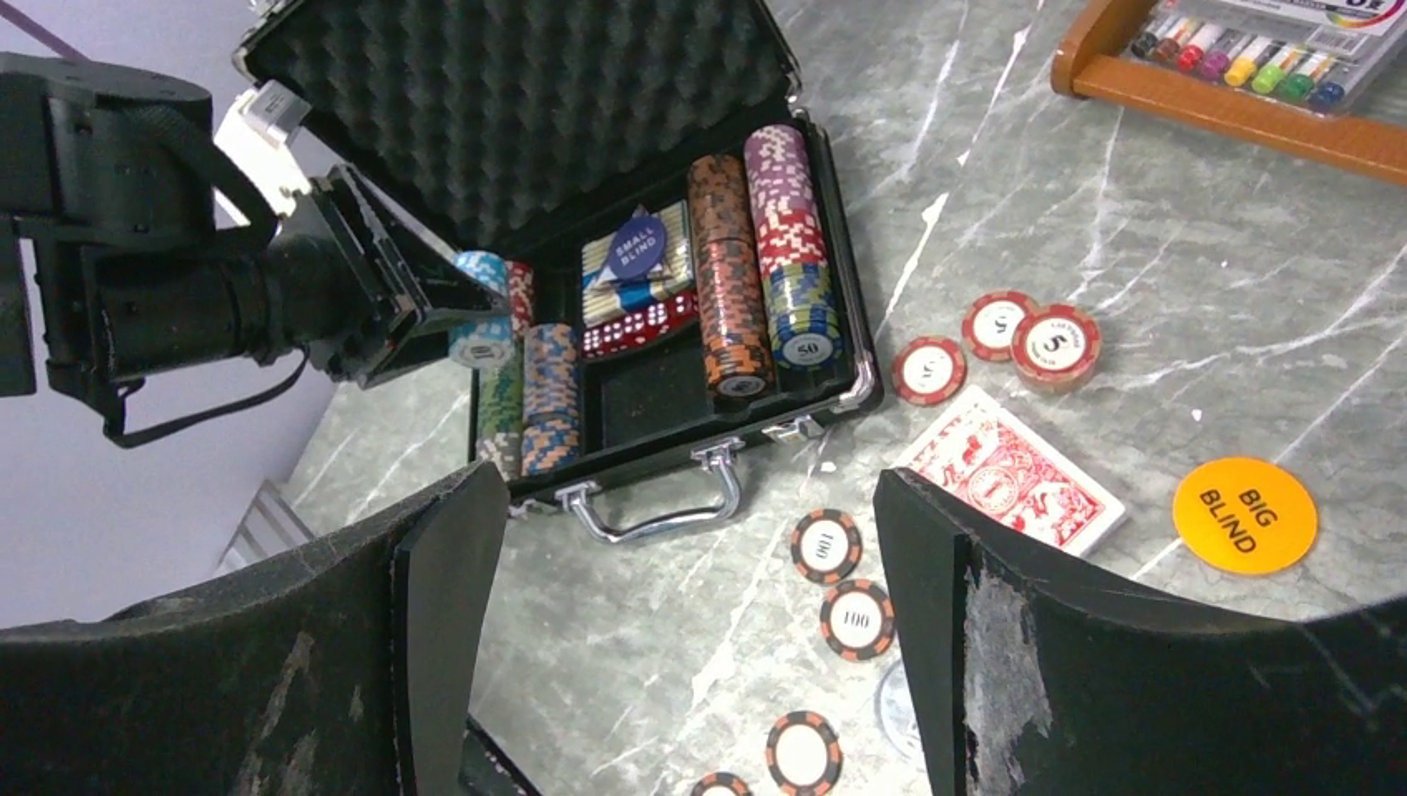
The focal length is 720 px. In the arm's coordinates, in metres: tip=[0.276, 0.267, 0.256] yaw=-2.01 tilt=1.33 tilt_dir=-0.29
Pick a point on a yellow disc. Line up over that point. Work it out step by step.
Yellow disc: at (1243, 506)
Spot straight below the gripper: (967, 615)
Gap right in the image ≈ 0.119 m
Gap up in the image ≈ 0.037 m
Image right, in the arm's axes = (cos(yaw), sin(yaw)) = (cos(-2.01), sin(-2.01)) = (-0.425, -0.905)
Image up, in the arm's axes = (-sin(yaw), cos(yaw)) = (0.905, -0.425)
Move = gap right · image right + gap up · image up = 0.119 · (-0.425, -0.905) + 0.037 · (0.905, -0.425) = (-0.017, -0.123) m
Target = tip + move = (0.276, 0.267) + (-0.017, -0.123) = (0.259, 0.144) m
Length of the move = √((-0.017)² + (-0.123)²) = 0.124 m
Lined up before the move (within 0.02 m)? 0.124 ≥ 0.02, so no
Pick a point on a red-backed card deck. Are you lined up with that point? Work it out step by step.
Red-backed card deck: at (979, 451)
Spot straight below the gripper: (967, 615)
Gap right in the image ≈ 0.020 m
Gap up in the image ≈ 0.073 m
Image right, in the arm's axes = (cos(yaw), sin(yaw)) = (cos(-2.01), sin(-2.01)) = (-0.425, -0.905)
Image up, in the arm's axes = (-sin(yaw), cos(yaw)) = (0.905, -0.425)
Move = gap right · image right + gap up · image up = 0.020 · (-0.425, -0.905) + 0.073 · (0.905, -0.425) = (0.058, -0.049) m
Target = tip + move = (0.276, 0.267) + (0.058, -0.049) = (0.334, 0.218) m
Length of the move = √(0.058² + (-0.049)²) = 0.076 m
Lined up (within 0.02 m)? 0.076 ≥ 0.02, so no
